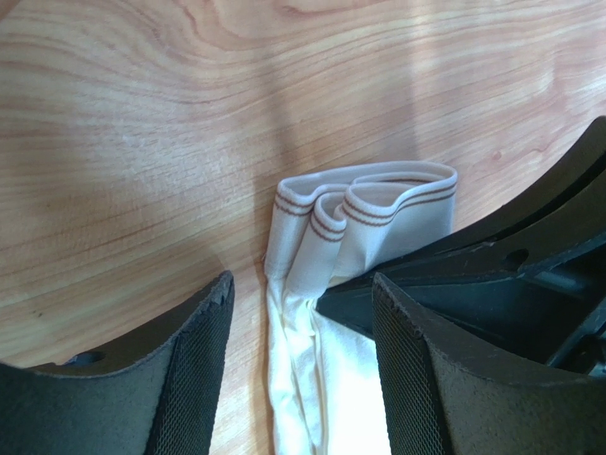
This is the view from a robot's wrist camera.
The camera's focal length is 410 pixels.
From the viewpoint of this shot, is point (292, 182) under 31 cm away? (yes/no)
yes
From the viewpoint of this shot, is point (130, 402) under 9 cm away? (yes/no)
yes
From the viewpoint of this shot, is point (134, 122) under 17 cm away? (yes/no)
yes
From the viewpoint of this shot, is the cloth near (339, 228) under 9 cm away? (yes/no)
no
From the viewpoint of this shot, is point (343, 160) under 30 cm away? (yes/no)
yes
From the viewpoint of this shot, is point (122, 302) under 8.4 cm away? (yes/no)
no
